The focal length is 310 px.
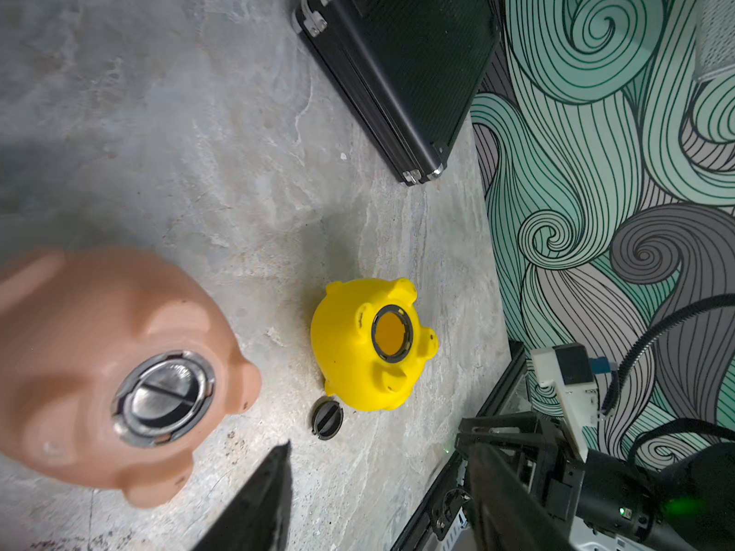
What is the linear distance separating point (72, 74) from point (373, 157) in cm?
26.4

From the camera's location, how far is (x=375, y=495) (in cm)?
38.0

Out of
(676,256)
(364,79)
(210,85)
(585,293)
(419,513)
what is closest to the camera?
(210,85)

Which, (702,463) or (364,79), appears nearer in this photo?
(702,463)

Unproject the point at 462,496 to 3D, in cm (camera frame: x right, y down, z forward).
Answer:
(15.1, 32.6, 47.4)

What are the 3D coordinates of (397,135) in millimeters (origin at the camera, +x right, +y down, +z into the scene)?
(34, -147, 349)

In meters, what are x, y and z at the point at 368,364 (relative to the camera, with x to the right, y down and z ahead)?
(0.001, 0.068, 0.251)

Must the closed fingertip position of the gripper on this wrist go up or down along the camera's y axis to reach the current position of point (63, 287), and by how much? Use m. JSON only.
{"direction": "up", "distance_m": 0.047}

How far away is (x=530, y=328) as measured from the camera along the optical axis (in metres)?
0.69

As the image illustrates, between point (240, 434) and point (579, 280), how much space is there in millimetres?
621

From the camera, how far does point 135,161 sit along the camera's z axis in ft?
0.74

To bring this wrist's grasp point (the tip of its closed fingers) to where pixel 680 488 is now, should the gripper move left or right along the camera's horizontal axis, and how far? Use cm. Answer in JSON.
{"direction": "right", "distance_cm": 22.7}

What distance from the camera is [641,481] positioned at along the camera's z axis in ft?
0.83

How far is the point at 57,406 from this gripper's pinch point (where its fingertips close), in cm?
12.6

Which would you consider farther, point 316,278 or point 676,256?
point 676,256

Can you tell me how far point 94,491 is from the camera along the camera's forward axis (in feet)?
0.68

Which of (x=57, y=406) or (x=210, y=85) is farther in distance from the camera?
(x=210, y=85)

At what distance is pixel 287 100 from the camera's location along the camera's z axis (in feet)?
1.00

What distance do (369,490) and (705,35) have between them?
61.4 cm

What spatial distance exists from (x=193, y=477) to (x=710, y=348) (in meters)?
0.75

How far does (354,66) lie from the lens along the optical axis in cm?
31.0

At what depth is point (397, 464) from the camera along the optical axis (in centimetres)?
40.8

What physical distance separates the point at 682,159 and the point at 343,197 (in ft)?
1.64

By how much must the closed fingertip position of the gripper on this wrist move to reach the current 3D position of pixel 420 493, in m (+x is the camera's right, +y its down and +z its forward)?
(0.074, 0.245, 0.347)

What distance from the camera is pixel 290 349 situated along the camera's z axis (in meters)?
0.30

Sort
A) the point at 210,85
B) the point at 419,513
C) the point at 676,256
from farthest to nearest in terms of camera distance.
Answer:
the point at 676,256
the point at 419,513
the point at 210,85

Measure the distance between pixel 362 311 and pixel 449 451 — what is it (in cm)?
36.8
